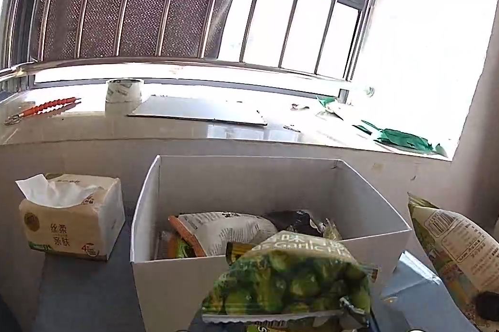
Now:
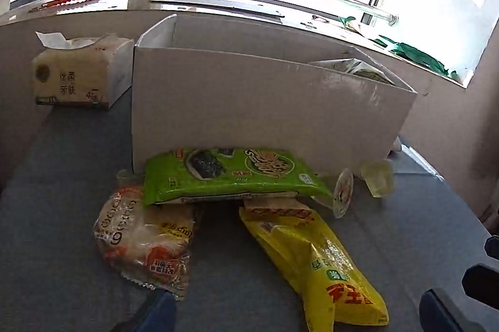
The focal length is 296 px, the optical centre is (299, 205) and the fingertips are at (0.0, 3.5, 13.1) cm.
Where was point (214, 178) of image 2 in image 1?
out of view
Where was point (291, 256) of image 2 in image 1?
out of view
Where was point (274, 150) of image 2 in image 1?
[283, 323]
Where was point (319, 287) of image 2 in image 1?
out of view
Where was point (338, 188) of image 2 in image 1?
out of view
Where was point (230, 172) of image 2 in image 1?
out of view
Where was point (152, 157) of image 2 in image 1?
out of view
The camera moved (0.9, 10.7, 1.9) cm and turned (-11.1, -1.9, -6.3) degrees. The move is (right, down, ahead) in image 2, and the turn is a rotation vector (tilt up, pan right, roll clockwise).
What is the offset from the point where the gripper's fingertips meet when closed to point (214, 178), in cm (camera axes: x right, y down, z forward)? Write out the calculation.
Same point in image 1: out of view, so can't triangulate
Depth ≈ 21.6 cm
Right of the camera ≈ -6.4 cm
Down from the camera ≈ -2.1 cm
From the fingertips = (right, down, depth) - fingertips = (-6.4, -2.1, 21.6) - (0.0, 3.5, 13.1) = (-6.4, -5.6, 8.5) cm
Between the fingers? no
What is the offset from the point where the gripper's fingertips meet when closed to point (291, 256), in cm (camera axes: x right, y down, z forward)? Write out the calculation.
Same point in image 1: out of view, so can't triangulate
Depth ≈ 20.7 cm
Right of the camera = (x - centre x) * depth / focal length = (291 - 299) * 20.7 / 296 = -0.6 cm
Down from the camera = (y - centre y) * depth / focal length = (256 - 205) * 20.7 / 296 = 3.6 cm
From the fingertips = (right, down, depth) - fingertips = (-0.6, 3.6, 20.7) - (0.0, 3.5, 13.1) = (-0.6, 0.1, 7.6) cm
Between the fingers? no
